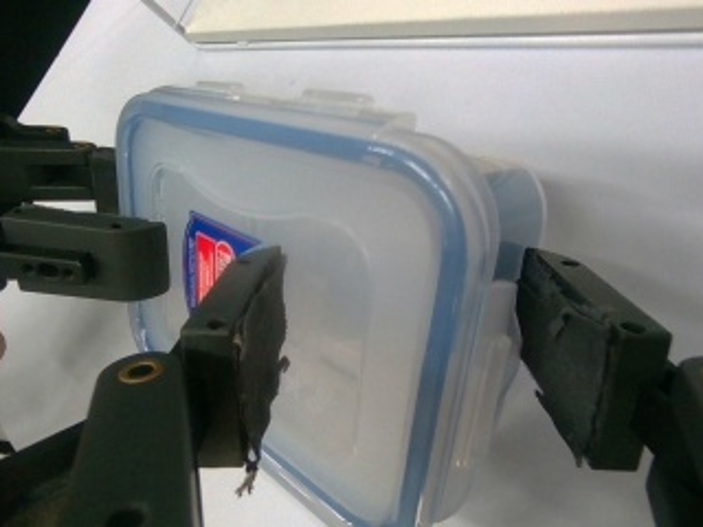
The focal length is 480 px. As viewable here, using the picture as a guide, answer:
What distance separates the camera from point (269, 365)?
0.084 metres

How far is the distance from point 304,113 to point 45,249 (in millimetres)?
79

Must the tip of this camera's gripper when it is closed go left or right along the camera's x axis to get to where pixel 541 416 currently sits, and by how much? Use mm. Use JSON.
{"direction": "right", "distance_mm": 43}

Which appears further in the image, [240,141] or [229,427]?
[240,141]

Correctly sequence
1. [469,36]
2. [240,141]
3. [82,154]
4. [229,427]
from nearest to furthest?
1. [229,427]
2. [240,141]
3. [82,154]
4. [469,36]

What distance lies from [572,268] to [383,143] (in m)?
0.042

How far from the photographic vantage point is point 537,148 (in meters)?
0.160

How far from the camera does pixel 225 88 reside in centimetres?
27.5

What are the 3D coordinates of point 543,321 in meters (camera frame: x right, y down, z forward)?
(0.035, 0.011, 0.087)

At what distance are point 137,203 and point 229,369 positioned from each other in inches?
4.43

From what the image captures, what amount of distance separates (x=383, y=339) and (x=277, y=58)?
217 mm

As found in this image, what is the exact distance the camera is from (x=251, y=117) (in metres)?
0.103

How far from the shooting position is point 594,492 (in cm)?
11.8

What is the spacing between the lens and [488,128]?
17.3cm

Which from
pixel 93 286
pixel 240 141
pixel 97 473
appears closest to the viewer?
pixel 97 473

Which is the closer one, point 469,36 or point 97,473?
point 97,473

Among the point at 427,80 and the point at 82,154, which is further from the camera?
the point at 427,80

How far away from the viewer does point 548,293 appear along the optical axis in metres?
0.087

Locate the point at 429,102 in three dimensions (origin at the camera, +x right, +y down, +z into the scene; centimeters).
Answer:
(3.1, -6.5, 19.2)

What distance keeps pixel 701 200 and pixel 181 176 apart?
0.469ft

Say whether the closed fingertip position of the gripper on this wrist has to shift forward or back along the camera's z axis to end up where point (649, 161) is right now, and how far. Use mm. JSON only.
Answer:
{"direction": "forward", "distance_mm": 27}

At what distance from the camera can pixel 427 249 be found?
7.7cm

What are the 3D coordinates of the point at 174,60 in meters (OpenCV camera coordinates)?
(-0.120, -0.138, 0.323)

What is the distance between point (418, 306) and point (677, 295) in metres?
0.086

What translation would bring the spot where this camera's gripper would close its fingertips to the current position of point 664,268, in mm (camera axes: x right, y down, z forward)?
(76, -7, 16)

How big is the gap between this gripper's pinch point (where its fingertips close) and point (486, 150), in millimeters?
85

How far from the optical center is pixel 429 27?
0.631 ft
